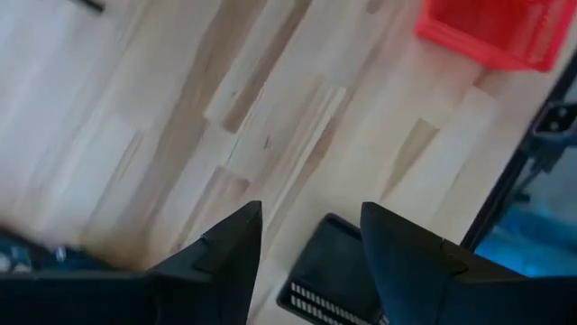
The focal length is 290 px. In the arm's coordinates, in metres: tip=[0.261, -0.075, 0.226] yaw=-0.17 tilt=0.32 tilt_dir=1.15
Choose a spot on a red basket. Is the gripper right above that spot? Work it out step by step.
Red basket: at (506, 32)
Going straight down, the gripper lands at: (283, 173)
Error right in the image ≈ 0.282 m
Error up in the image ≈ 0.177 m
Image right, in the arm's axes = (cos(yaw), sin(yaw)) = (cos(-0.17), sin(-0.17)) = (0.986, -0.169)
Image up, in the arm's axes = (-sin(yaw), cos(yaw)) = (0.169, 0.986)
Move = error right · image right + error up · image up = 0.282 · (0.986, -0.169) + 0.177 · (0.169, 0.986) = (0.308, 0.127) m
Target = tip + move = (0.261, -0.075) + (0.308, 0.127) = (0.569, 0.052) m
Distance to move = √(0.308² + 0.127²) = 0.333 m
Lined up (within 0.02 m)? 0.333 ≥ 0.02, so no
